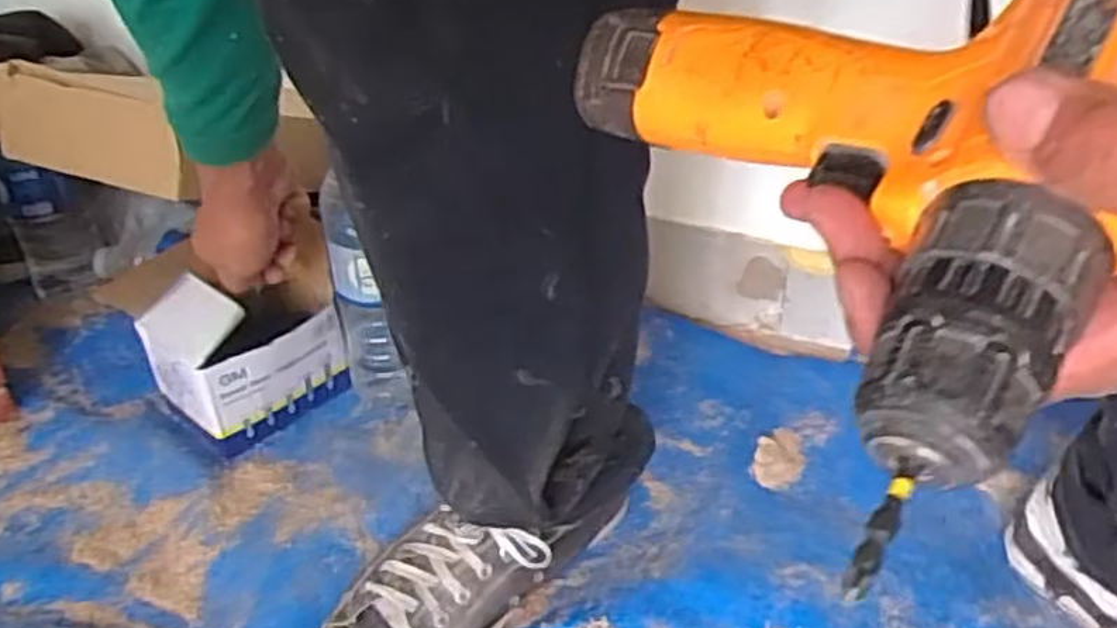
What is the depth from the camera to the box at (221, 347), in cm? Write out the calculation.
Edge pixels: (152, 376), (330, 281)
True span parallel to the image plane: about 17.3 cm
Apparent span = sqrt((330 - 152)^2 + (376 - 281)^2) = 202 px
Focal length: about 970 px
Distance from the camera = focal length * true span / apparent span = 970 * 17.3 / 202 = 83.1 cm
